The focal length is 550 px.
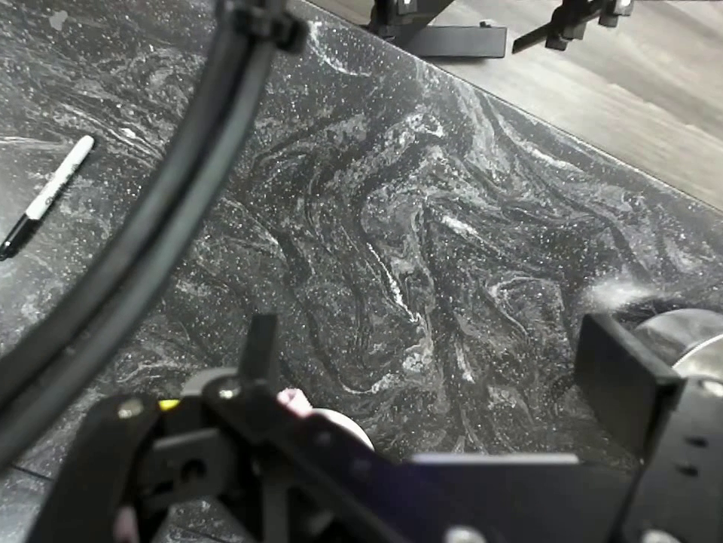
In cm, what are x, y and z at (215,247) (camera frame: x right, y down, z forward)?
(-13.4, -2.2, 49.6)

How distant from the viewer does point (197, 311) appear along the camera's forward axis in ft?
1.66

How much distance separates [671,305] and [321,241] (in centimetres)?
34.9

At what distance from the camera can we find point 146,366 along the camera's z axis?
0.51 m

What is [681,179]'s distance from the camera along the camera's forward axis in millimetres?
1612

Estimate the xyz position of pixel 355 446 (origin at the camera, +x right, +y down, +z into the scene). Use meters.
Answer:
(-0.001, 0.029, 0.090)

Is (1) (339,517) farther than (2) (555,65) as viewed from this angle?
No

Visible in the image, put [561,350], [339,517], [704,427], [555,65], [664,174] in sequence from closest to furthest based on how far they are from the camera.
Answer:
[339,517]
[704,427]
[561,350]
[555,65]
[664,174]

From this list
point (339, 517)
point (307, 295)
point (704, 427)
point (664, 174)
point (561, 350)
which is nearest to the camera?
point (339, 517)

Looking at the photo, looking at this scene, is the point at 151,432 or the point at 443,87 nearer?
the point at 151,432

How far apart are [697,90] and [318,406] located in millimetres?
1519

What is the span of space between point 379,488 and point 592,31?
1651mm

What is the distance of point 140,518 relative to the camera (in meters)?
0.09

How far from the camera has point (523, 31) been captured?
139.2 cm

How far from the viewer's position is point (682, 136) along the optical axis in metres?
1.59

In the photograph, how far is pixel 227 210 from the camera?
0.49 metres

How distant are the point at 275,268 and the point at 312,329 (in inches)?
2.75

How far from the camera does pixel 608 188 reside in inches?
20.84

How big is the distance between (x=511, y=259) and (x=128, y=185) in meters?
0.36

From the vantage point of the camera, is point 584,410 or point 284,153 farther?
point 584,410

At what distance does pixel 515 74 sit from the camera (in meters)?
1.47

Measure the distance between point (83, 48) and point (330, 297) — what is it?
0.30 metres

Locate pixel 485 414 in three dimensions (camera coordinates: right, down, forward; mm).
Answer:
(123, 144, 565)
